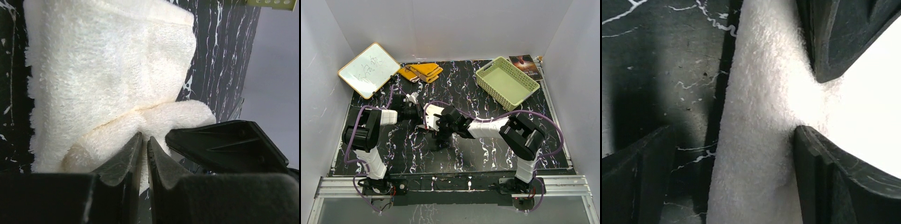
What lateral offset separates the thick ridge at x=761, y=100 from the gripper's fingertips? For the thick ridge at x=761, y=100: 0.5 inches right.
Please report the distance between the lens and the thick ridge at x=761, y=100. The camera is 5.4 inches from the thick ridge at x=761, y=100.
